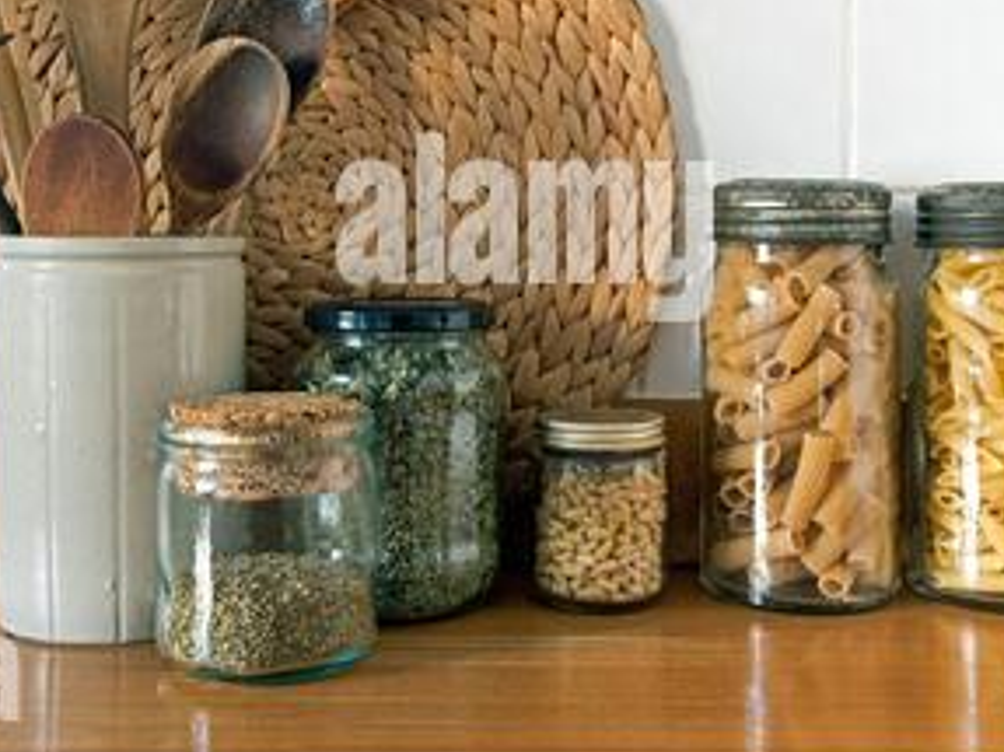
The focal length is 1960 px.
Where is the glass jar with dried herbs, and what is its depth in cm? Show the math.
Position in the image: (421, 442)
Opposite edges: (393, 302), (456, 610)
Size in pixels = √((456 - 393)² + (610 - 302)²) = 314 px
True size ≈ 13.9 cm
Depth = focal length × true size / size in pixels = 1960 × 13.9 / 314 = 86.8 cm
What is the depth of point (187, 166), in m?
0.87
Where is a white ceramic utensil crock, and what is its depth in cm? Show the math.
Position in the image: (96, 417)
Opposite edges: (47, 641), (134, 239)
Size in pixels = √((134 - 47)² + (641 - 239)²) = 411 px
True size ≈ 17.6 cm
Depth = focal length × true size / size in pixels = 1960 × 17.6 / 411 = 83.9 cm
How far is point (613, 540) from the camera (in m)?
0.88
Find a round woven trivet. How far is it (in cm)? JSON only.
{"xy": [393, 75], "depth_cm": 96.4}
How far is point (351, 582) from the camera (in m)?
0.81
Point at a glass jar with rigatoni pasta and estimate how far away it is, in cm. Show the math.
Position in the image: (802, 400)
Opposite edges: (802, 183), (802, 610)
Size in pixels = 610 - 183 = 427 px
True size ≈ 19.4 cm
Depth = focal length × true size / size in pixels = 1960 × 19.4 / 427 = 89.0 cm
